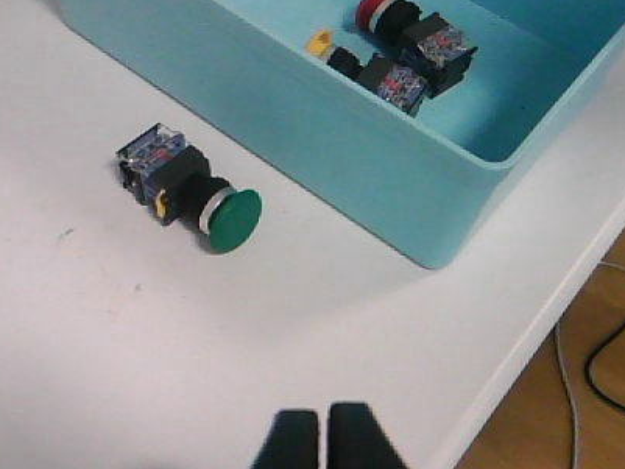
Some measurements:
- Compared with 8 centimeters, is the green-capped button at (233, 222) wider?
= no
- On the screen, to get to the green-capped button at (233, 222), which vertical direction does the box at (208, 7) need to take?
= down
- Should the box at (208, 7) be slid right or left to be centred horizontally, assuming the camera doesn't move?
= right
